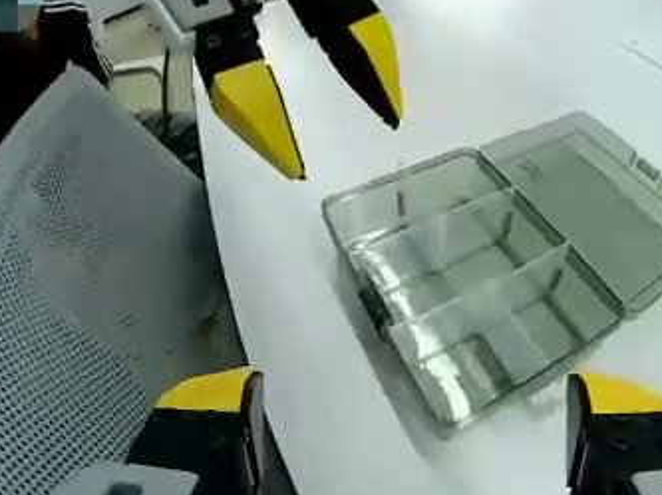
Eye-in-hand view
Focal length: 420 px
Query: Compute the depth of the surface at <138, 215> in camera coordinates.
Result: 299 millimeters
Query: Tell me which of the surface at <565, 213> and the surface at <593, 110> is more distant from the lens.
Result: The surface at <593, 110>
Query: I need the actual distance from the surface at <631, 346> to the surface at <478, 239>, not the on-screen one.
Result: 127 millimeters
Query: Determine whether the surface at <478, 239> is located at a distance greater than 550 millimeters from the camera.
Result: No
